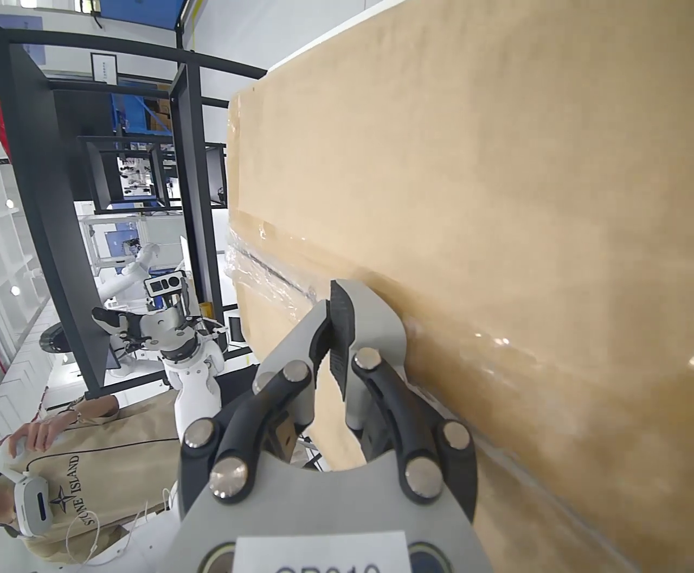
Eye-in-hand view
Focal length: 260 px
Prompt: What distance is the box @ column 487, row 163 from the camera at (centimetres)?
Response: 6.8

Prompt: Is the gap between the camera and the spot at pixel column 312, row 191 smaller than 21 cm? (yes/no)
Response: yes

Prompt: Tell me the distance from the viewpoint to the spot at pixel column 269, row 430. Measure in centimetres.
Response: 7.2

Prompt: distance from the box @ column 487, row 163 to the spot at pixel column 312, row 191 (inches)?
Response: 3.5

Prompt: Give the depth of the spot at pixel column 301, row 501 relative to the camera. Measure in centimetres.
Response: 5.4

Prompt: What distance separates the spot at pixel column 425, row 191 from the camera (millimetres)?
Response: 85

